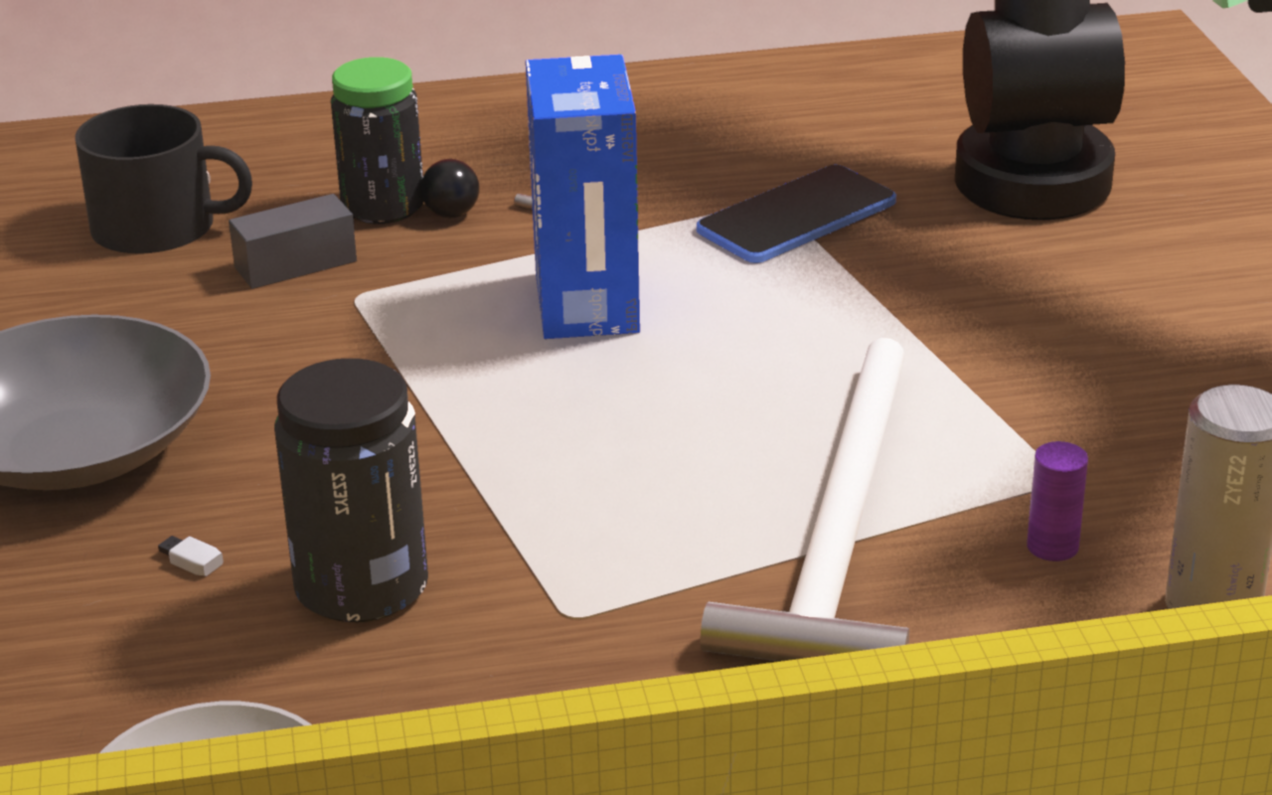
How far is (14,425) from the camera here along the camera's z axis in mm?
1482

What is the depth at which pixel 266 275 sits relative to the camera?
163.0 cm

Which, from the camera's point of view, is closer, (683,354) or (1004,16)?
(683,354)

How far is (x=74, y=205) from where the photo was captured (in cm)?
174.1

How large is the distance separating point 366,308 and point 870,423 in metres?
0.38

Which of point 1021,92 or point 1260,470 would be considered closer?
point 1260,470

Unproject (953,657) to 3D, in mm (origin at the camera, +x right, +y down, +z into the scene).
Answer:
(120, 98, 886)

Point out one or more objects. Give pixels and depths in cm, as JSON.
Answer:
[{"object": "hammer", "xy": [826, 545], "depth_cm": 132.1}, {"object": "jar", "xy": [377, 139], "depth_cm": 166.4}]

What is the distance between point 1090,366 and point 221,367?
1.867 ft

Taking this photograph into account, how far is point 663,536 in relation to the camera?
1374 millimetres

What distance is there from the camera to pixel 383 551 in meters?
1.28

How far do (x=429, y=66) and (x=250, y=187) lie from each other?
2.15m

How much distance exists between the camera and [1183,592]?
1.28 meters

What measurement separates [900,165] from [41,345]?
2.141 feet

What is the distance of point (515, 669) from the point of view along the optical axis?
127.6 cm

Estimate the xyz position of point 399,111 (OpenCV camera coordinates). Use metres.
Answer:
(-0.167, -0.202, 1.661)

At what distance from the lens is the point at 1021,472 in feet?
4.67

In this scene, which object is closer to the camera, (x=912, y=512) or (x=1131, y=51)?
(x=912, y=512)
